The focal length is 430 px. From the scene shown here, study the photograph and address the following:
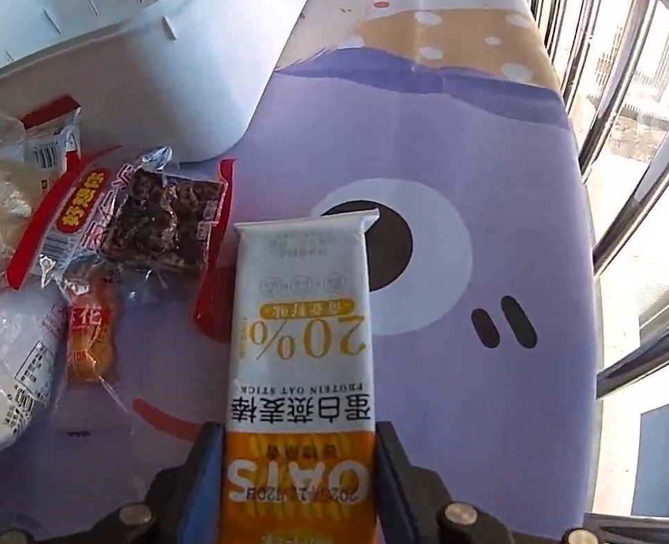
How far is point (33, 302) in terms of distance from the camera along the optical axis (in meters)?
0.138

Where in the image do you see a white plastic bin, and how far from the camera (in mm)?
[170,53], 131 mm

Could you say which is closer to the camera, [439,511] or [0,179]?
[439,511]

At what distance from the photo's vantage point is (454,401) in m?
0.129

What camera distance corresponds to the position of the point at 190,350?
149 mm

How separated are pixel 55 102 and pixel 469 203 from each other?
18.3cm

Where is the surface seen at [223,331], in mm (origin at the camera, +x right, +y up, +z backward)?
(-40, -21, -150)

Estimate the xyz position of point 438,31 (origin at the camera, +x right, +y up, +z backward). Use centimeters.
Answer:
(6.5, 14.7, -22.4)

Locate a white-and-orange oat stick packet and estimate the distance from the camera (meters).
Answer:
(302, 345), 0.121 meters

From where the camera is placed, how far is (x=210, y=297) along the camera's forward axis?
0.480 feet

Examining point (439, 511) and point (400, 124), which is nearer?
point (439, 511)

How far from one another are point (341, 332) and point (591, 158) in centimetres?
39.6

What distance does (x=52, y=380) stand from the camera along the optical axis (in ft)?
0.461

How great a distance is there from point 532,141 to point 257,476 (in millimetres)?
177

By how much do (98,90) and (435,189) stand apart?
0.143 meters

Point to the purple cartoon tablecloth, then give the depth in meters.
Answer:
(469, 401), 0.129 meters

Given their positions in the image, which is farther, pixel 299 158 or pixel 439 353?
pixel 299 158

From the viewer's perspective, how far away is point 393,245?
158mm

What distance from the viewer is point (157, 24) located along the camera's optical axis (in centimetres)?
11.7

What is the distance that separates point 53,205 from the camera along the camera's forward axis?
14.5cm
